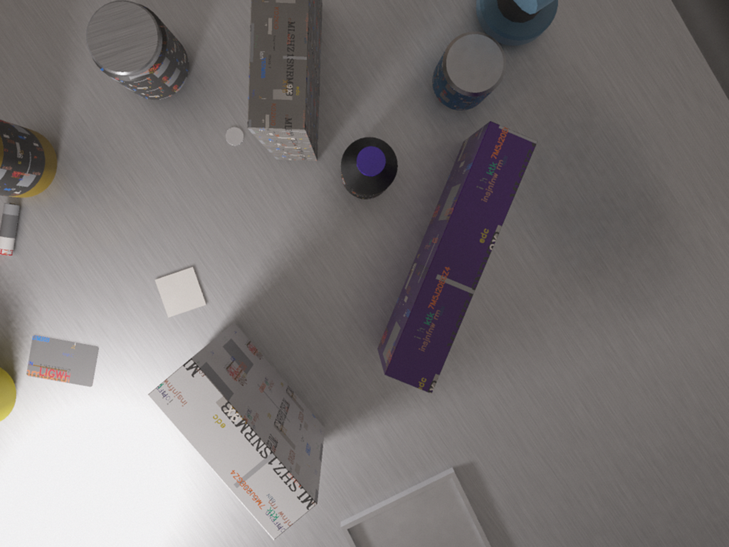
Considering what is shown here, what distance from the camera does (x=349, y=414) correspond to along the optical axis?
101.1cm

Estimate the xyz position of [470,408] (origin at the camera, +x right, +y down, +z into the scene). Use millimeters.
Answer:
(139, 178, 1015)

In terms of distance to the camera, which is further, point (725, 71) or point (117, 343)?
point (117, 343)

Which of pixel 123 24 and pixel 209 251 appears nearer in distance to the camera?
pixel 123 24

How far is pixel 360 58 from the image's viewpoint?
3.236 feet

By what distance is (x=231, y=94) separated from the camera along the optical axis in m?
0.984

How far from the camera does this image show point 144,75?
85.4 centimetres

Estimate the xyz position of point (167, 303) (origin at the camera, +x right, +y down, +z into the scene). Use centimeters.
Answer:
(-25.4, 3.8, 99.3)

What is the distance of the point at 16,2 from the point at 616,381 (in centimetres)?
91.3

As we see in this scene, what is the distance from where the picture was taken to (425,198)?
0.998 metres

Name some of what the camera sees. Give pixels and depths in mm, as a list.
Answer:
- can (468,70): 881 mm
- tile (180,292): 993 mm

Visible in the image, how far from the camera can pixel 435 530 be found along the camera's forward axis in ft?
3.344

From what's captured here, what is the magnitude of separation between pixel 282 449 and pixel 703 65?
72.2 cm

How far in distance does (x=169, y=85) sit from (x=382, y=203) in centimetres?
30.0

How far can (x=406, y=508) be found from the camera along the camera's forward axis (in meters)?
1.017

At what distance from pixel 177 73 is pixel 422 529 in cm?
66.0

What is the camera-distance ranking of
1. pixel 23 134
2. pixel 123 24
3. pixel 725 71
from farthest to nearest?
pixel 23 134 > pixel 123 24 > pixel 725 71

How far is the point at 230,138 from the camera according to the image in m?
0.985
